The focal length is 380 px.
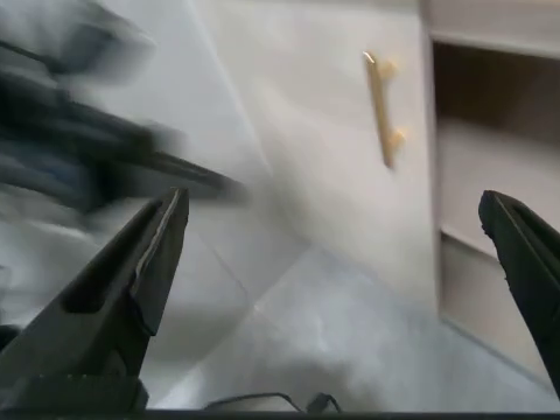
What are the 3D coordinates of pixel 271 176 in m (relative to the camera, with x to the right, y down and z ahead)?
(-0.017, -0.075, 0.878)

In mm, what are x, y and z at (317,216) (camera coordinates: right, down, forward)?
(86, 15, 841)

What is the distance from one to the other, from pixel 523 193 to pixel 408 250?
19.2 centimetres

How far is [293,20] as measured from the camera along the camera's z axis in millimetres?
421

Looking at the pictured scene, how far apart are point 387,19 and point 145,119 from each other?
1.482 feet

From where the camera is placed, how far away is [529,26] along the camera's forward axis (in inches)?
9.68

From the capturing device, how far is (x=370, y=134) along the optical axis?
0.486 m

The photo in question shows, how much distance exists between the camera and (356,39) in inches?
14.66

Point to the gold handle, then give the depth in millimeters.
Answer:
[384, 111], 407 millimeters

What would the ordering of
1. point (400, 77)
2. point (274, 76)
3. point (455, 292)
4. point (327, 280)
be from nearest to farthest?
1. point (400, 77)
2. point (274, 76)
3. point (455, 292)
4. point (327, 280)

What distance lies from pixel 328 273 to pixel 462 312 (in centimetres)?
38.3

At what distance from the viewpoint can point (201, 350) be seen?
0.993 m

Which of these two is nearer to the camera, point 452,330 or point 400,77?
point 400,77

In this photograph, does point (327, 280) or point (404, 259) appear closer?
point (404, 259)

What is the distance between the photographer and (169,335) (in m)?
0.909

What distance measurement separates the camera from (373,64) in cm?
36.5

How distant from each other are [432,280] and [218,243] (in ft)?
1.534

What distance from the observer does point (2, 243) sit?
25.31 inches
